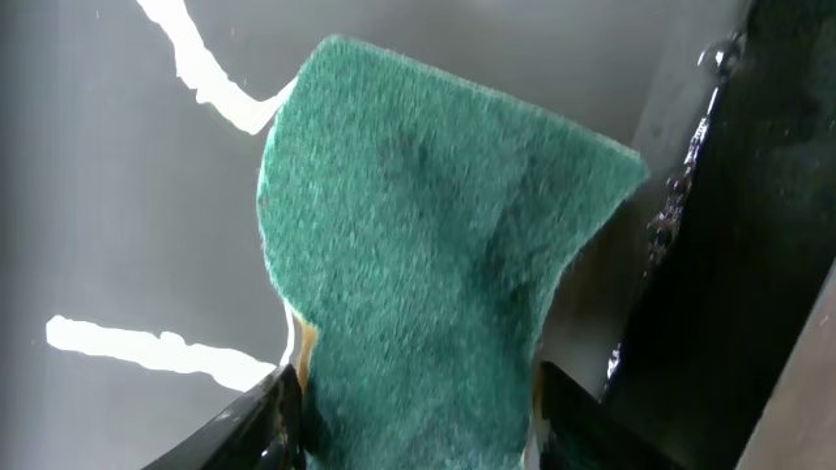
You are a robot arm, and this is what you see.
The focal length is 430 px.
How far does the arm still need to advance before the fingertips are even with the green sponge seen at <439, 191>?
0.2 inches
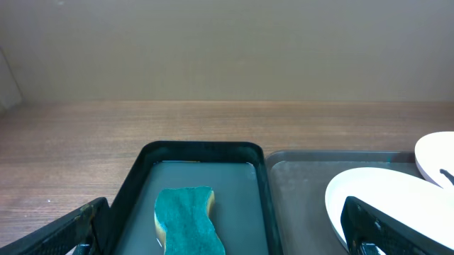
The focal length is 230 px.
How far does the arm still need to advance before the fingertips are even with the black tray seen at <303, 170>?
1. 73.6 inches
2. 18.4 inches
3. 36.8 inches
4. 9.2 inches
4. 9.2 inches
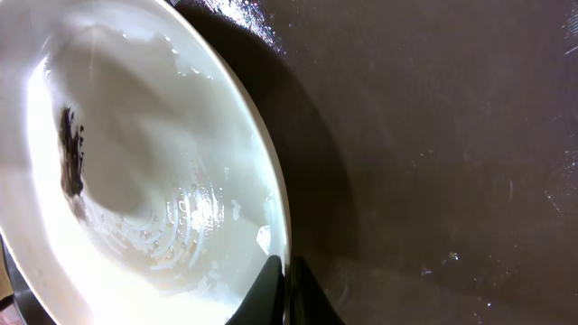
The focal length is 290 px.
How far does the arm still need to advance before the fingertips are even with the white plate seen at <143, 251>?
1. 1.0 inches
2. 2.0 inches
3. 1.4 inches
3. 1.4 inches
